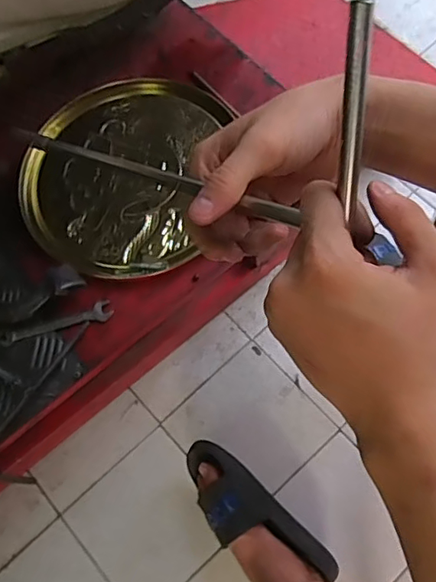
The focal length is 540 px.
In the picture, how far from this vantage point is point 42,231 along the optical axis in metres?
0.616

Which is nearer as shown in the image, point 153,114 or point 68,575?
point 153,114

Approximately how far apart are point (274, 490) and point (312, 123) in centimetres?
61.8

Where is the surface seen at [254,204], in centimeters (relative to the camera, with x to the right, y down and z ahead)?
(2.0, -4.7, 29.4)

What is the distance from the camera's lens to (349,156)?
244 mm

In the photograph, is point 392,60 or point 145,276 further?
point 392,60

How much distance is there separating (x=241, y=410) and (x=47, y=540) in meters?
0.350

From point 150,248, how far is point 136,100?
208 millimetres

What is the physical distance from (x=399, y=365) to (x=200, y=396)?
655mm

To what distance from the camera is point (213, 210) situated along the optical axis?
0.957 feet

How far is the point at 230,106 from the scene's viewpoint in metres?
0.654

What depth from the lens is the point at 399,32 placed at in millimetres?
1063

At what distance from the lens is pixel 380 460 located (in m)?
0.245

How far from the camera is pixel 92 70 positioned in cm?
69.4

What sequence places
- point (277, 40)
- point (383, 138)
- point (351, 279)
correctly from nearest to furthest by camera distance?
point (351, 279)
point (383, 138)
point (277, 40)

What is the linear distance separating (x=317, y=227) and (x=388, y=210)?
1.74 inches

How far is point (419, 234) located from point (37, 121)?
1.839 feet

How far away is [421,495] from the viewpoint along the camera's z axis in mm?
228

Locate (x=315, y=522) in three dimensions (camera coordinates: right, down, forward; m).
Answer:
(0.137, 0.326, 0.738)

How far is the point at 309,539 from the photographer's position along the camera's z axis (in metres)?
0.707

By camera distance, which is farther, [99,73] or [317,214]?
[99,73]

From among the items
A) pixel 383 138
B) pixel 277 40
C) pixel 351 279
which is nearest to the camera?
pixel 351 279

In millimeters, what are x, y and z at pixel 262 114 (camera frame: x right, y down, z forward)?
(25, -98, 301)
